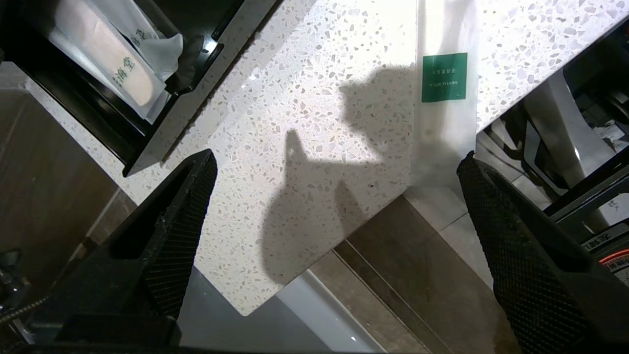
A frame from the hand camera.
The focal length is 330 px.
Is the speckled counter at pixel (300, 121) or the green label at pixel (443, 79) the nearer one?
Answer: green label
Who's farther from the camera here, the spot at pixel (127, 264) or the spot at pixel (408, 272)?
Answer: spot at pixel (408, 272)
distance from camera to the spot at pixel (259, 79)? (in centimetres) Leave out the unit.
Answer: 25.1
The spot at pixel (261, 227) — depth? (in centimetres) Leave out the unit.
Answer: 28.8
